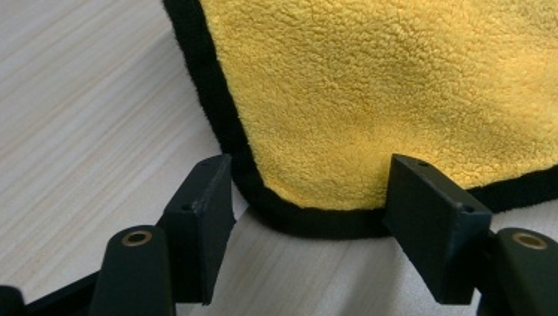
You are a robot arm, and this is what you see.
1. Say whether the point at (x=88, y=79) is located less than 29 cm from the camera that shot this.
yes
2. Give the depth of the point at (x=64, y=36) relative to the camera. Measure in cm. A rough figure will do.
Looks like 16 cm.
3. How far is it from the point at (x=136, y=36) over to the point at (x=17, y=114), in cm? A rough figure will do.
Around 6 cm.
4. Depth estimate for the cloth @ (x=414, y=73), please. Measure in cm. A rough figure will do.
It's 9 cm away.
